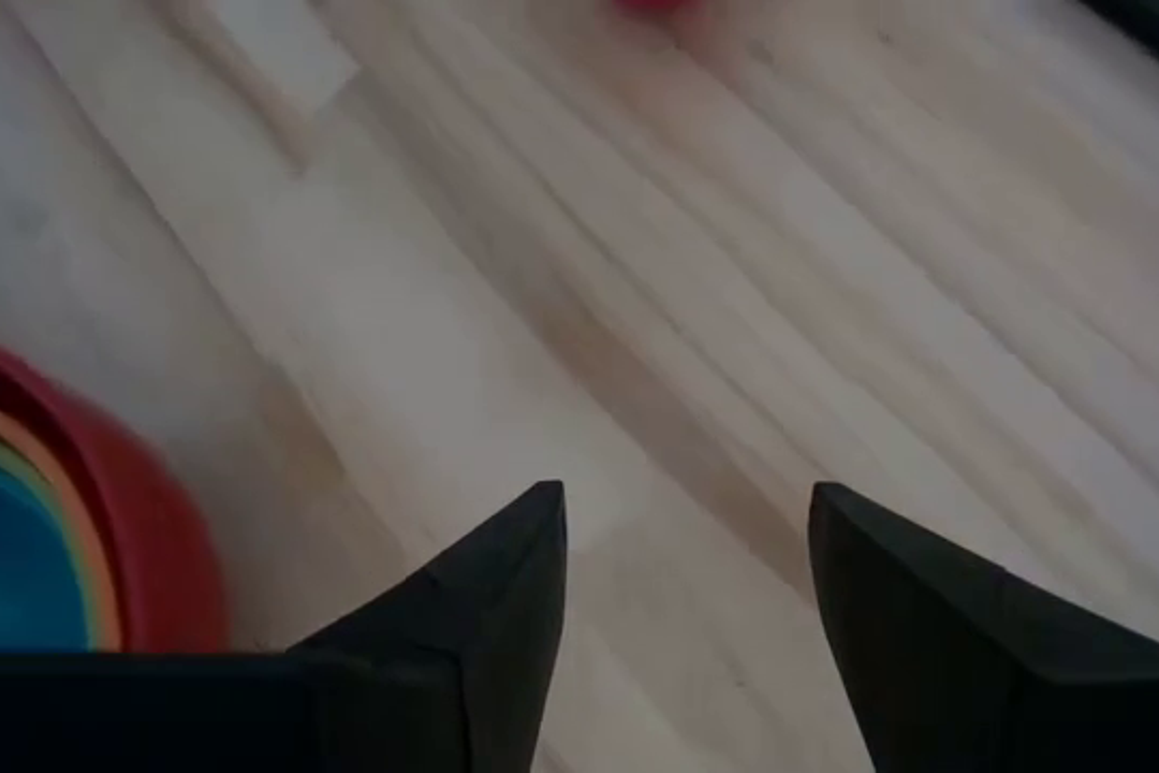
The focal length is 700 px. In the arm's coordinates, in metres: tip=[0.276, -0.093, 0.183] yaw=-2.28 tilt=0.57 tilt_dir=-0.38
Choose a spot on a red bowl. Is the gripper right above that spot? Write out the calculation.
Red bowl: pixel (151, 527)
Going straight down, the gripper lands at: (736, 514)
Offset right in the picture ≈ -0.198 m
Offset up in the picture ≈ -0.005 m
Picture right, in the arm's axes = (cos(yaw), sin(yaw)) = (cos(-2.28), sin(-2.28)) = (-0.651, -0.759)
Picture up, in the arm's axes = (-sin(yaw), cos(yaw)) = (0.759, -0.651)
Move = offset right · picture right + offset up · picture up = -0.198 · (-0.651, -0.759) + (-0.005) · (0.759, -0.651) = (0.125, 0.154) m
New position = tip + move = (0.276, -0.093) + (0.125, 0.154) = (0.401, 0.061) m
Length of the move = √(0.125² + 0.154²) = 0.198 m
Lined up (within 0.02 m)? 0.198 ≥ 0.02, so no
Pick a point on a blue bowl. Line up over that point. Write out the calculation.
Blue bowl: pixel (3, 591)
Going straight down, the gripper lands at: (736, 514)
Offset right in the picture ≈ -0.327 m
Offset up in the picture ≈ -0.035 m
Picture right, in the arm's axes = (cos(yaw), sin(yaw)) = (cos(-2.28), sin(-2.28)) = (-0.651, -0.759)
Picture up, in the arm's axes = (-sin(yaw), cos(yaw)) = (0.759, -0.651)
Move = offset right · picture right + offset up · picture up = -0.327 · (-0.651, -0.759) + (-0.035) · (0.759, -0.651) = (0.186, 0.271) m
New position = tip + move = (0.276, -0.093) + (0.186, 0.271) = (0.462, 0.178) m
Length of the move = √(0.186² + 0.271²) = 0.329 m
Lined up to begin with (within 0.02 m)? 0.329 ≥ 0.02, so no
